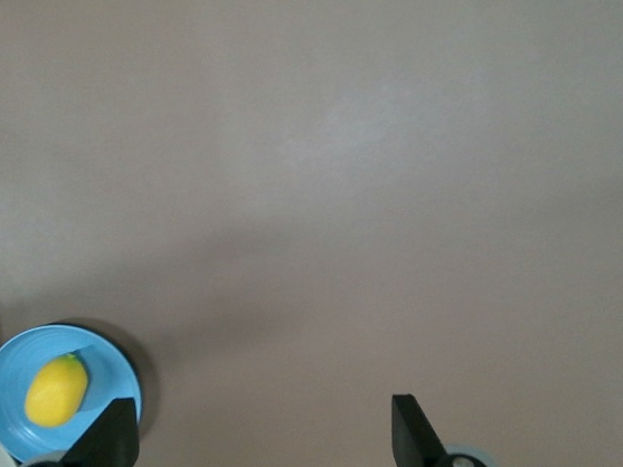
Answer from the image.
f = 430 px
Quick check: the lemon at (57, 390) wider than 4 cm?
yes
